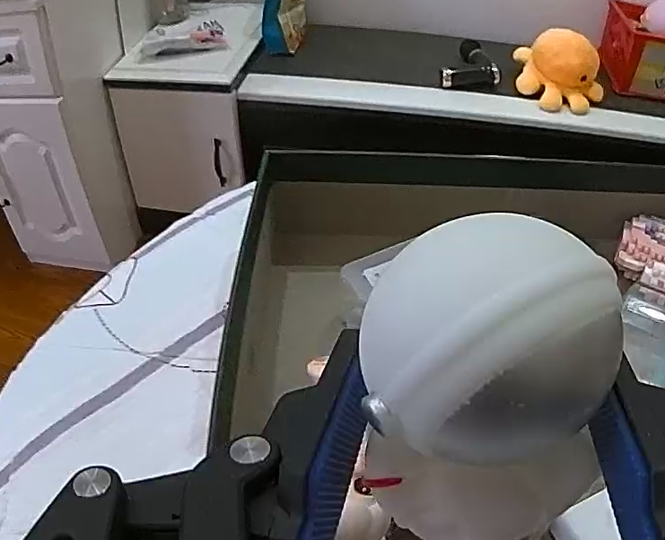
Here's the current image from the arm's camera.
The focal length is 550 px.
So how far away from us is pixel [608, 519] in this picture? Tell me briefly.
The depth of pixel [608, 519] is 0.169 m.

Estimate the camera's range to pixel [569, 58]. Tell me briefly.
The estimated depth of pixel [569, 58] from the camera is 0.942 m.

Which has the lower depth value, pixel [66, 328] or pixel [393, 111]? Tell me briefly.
Comparing pixel [66, 328] with pixel [393, 111], the nearer to the camera is pixel [66, 328].

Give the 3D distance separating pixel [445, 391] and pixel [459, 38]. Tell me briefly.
A straight line from pixel [445, 391] to pixel [459, 38] would be 1.296 m long.

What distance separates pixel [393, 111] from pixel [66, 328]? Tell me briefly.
The vector from pixel [393, 111] to pixel [66, 328] has a length of 0.839 m.

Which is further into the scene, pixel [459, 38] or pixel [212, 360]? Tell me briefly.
Of the two, pixel [459, 38] and pixel [212, 360], the farther is pixel [459, 38].

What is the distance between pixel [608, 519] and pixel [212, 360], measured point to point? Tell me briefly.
Measured in 3D, the distance from pixel [608, 519] to pixel [212, 360] is 0.182 m.

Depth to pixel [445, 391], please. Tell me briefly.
Looking through the camera, pixel [445, 391] is about 0.085 m away.

